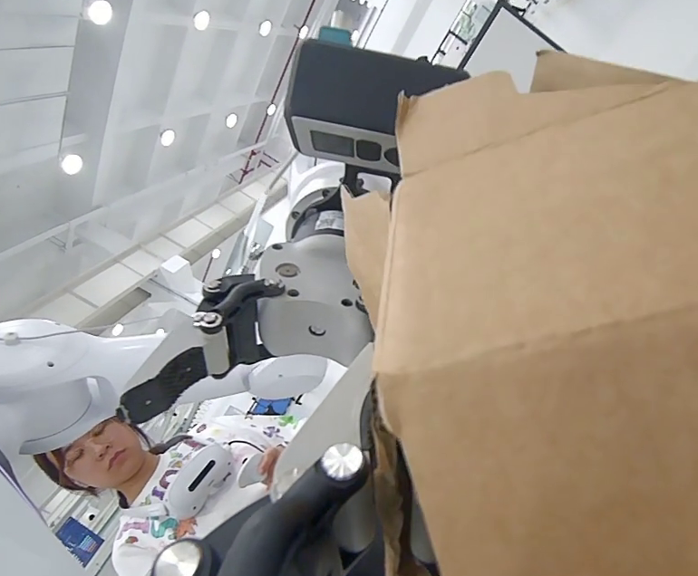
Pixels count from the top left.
Can you see whether the spot at (418, 33) or the spot at (263, 39) is farther from the camera? spot at (263, 39)
Which of the spot at (187, 224) or the spot at (679, 146) is the shorter distance from the camera? spot at (679, 146)
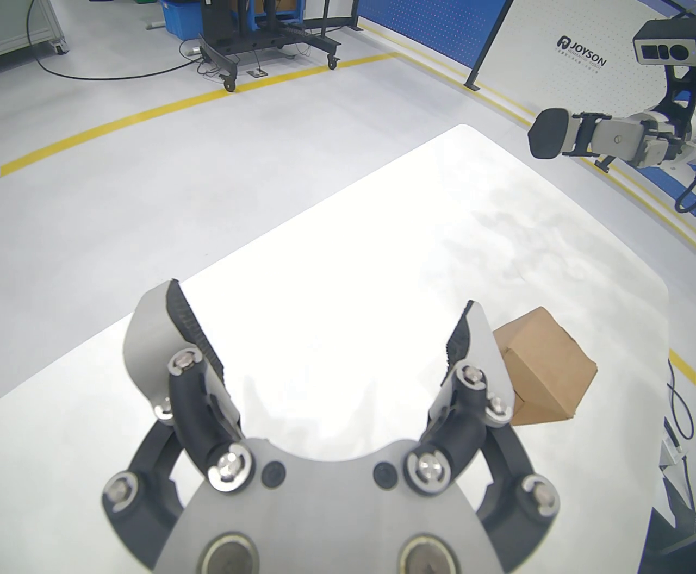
Can you see whether the spot at (316, 432) or the spot at (518, 24) is farther from the camera? spot at (518, 24)
Which of the spot at (579, 367) or the spot at (343, 43) is the shorter distance from the camera? spot at (579, 367)
